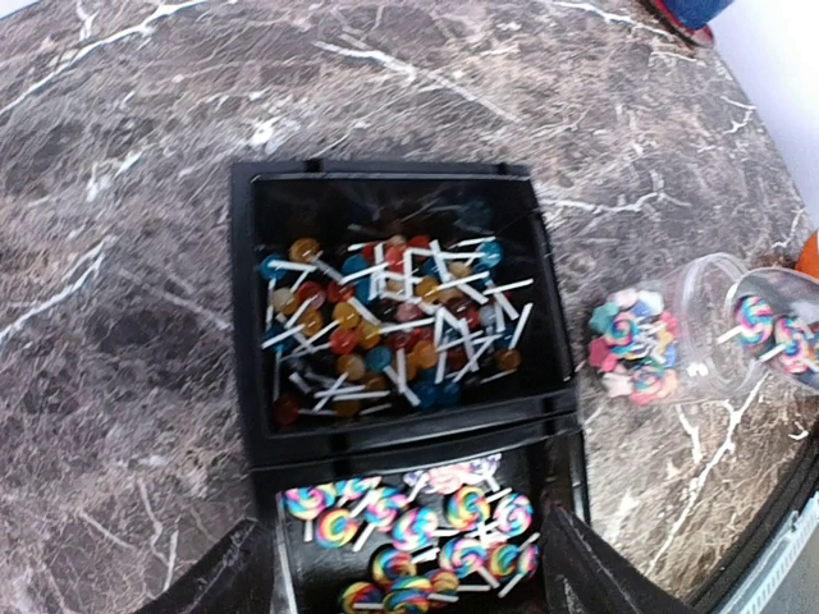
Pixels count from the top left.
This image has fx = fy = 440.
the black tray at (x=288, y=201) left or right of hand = left
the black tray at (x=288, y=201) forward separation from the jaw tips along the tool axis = 13.2 cm
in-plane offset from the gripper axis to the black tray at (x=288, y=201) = left by 5.3 cm, up by 5.4 cm
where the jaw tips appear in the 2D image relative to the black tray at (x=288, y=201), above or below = below
